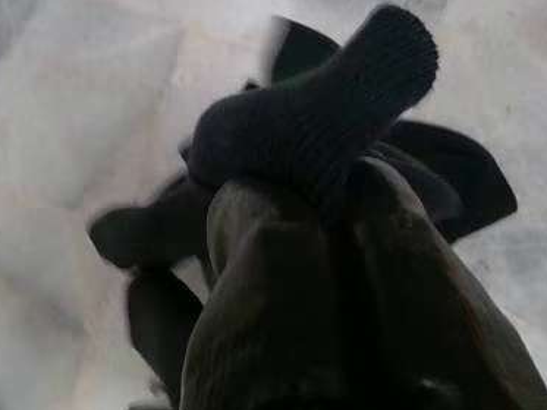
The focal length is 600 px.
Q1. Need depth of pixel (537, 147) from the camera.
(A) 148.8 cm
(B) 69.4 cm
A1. B

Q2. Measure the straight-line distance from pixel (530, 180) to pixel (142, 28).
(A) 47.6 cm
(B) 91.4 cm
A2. A

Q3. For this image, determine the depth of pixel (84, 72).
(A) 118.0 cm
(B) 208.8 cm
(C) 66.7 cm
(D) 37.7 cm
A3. C

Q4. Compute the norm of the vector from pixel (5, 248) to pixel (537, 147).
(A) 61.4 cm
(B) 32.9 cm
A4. A

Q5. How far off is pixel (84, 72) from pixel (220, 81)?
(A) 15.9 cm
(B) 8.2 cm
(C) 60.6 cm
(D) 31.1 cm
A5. A

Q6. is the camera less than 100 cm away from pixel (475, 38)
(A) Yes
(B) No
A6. A

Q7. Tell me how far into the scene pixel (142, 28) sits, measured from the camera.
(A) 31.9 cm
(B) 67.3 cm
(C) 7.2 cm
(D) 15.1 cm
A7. B

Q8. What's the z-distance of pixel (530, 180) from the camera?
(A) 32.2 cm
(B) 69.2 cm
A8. B

